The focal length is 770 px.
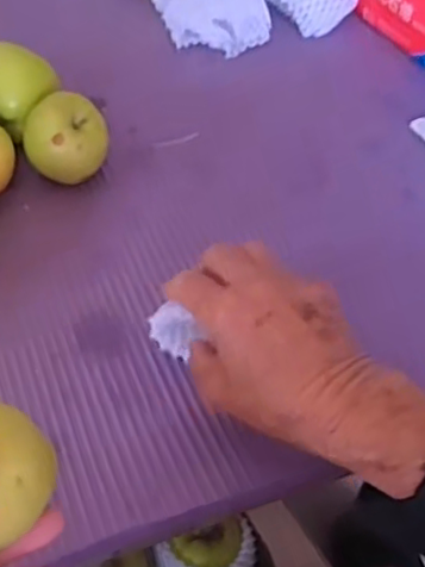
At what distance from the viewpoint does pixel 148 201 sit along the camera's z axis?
1.863ft

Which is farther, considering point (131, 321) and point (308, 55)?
point (308, 55)

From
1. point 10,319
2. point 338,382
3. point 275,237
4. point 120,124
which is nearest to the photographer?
point 338,382

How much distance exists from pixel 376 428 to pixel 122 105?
0.404 meters

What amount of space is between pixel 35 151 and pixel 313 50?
0.284 metres

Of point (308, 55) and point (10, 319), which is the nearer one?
point (10, 319)

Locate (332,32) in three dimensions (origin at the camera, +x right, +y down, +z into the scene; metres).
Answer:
(0.106, -0.224, 0.703)

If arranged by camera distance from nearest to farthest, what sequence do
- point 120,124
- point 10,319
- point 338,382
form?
point 338,382 → point 10,319 → point 120,124

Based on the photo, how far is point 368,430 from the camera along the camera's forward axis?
0.356m

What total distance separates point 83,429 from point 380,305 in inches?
8.94

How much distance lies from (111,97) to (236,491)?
0.396m

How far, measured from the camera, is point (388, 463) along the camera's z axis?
1.147ft

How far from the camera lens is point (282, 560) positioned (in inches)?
25.16

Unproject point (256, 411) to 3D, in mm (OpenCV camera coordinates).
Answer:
(21, 64, 382)

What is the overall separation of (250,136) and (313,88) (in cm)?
8.0

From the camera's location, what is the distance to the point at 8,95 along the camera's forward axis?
554 millimetres

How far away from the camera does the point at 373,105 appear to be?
25.47 inches

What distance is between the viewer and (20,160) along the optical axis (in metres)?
0.563

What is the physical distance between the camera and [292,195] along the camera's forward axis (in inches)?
23.14

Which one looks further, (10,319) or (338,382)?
(10,319)

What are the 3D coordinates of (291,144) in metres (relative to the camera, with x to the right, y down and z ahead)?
(0.061, -0.110, 0.621)

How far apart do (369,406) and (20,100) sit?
34.8 centimetres

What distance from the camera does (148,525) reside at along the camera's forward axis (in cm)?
39.2
